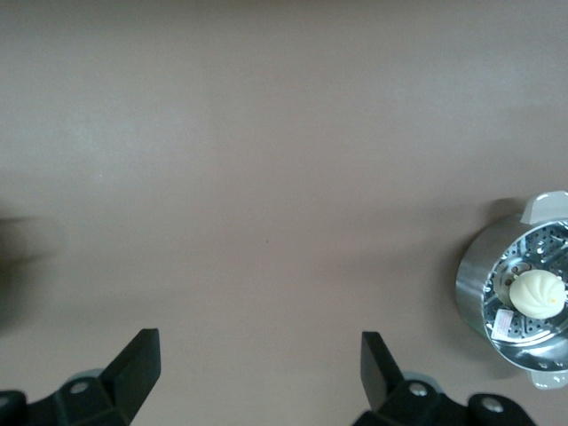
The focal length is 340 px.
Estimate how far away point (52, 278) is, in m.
0.546
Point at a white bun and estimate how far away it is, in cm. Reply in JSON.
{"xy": [536, 292], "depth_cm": 54.1}
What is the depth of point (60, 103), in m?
0.505
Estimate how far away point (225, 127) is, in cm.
51.9
